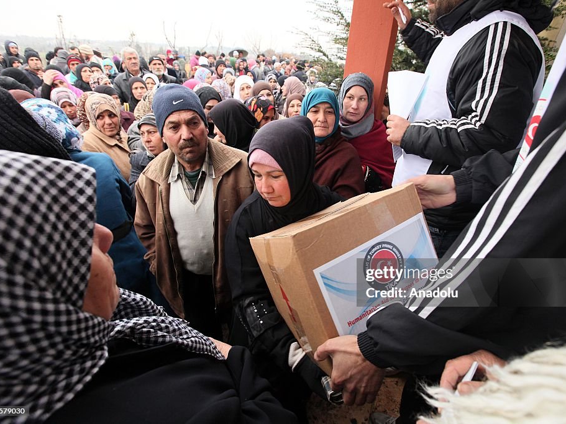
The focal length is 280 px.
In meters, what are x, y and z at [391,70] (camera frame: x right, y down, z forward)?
(1.53, -1.99, 3.88)

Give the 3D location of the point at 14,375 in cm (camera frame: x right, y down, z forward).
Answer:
(-53, 33, 58)

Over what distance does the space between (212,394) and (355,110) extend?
9.29ft

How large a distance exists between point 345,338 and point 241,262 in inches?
29.9

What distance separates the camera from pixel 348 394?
1.06m

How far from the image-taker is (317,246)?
40.3 inches

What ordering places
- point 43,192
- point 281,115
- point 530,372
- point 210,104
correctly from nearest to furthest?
point 530,372, point 43,192, point 210,104, point 281,115

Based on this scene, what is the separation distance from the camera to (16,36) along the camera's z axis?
69601 mm

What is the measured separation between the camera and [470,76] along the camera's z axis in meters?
1.47

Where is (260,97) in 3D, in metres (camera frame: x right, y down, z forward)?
(-0.31, -1.60, 3.95)

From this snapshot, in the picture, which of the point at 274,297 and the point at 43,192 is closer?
the point at 43,192

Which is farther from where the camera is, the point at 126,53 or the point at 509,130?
the point at 126,53

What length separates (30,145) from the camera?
1.34m

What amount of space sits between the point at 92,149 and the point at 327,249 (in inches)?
128

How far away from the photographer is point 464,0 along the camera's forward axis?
157 cm

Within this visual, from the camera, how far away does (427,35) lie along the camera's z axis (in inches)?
102

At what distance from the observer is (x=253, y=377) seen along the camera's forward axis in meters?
1.07

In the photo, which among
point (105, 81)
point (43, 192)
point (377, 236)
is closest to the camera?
point (43, 192)

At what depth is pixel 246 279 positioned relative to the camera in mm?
1566

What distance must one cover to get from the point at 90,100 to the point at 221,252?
9.01ft

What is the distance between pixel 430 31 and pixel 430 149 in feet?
5.63

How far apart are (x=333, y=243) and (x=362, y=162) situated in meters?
2.10
